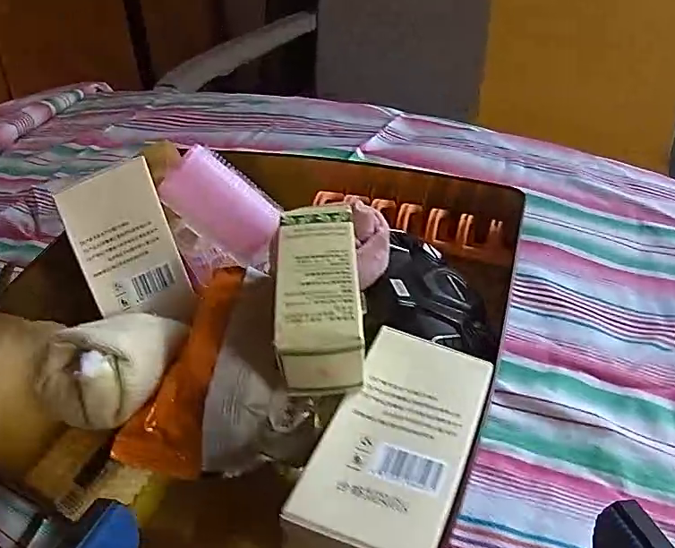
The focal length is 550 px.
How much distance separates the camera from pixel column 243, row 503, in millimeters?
231
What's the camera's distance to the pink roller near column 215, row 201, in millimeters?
277
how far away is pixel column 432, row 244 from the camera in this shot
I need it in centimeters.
31.9
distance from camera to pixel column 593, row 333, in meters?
0.301
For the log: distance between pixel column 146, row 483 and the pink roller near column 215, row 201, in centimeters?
14.4
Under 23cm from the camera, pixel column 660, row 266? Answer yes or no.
No.
